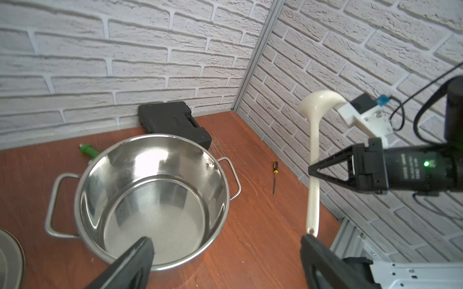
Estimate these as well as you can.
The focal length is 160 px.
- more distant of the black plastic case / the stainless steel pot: the black plastic case
